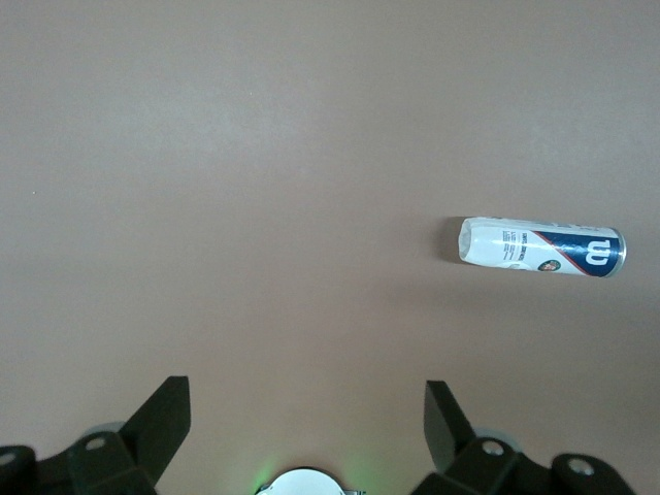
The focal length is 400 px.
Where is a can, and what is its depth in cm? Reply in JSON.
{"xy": [500, 242], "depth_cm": 55.3}
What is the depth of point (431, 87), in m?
0.585
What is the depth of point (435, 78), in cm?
58.3
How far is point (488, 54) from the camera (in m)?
0.574
